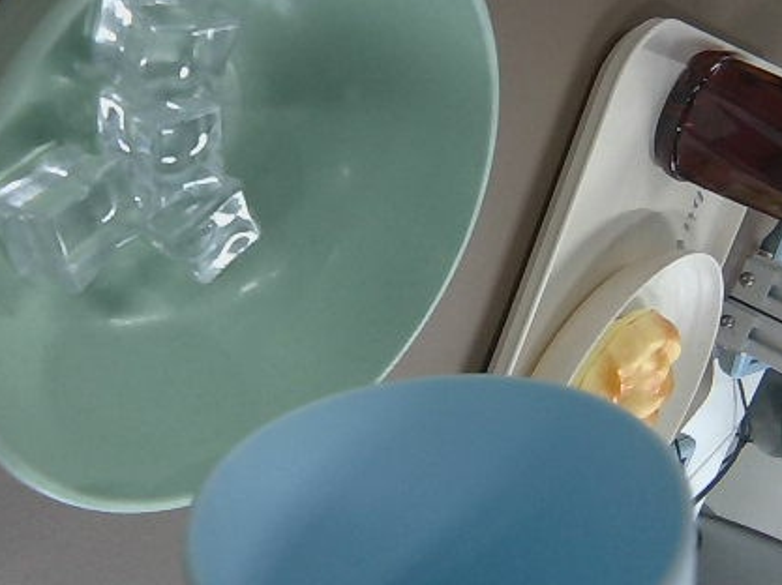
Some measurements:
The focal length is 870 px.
<question>From this photo, how wide is the ice @ <62, 209>?</question>
<answer>about 3.4 cm</answer>
<question>What is the direct line distance between the ice @ <62, 209> and the bowl @ <107, 392>?</question>
<answer>about 4.5 cm</answer>
<question>Which of the ice @ <62, 209> and the light blue cup @ <445, 509> is at the front, depth-wise?</question>
<answer>the light blue cup</answer>
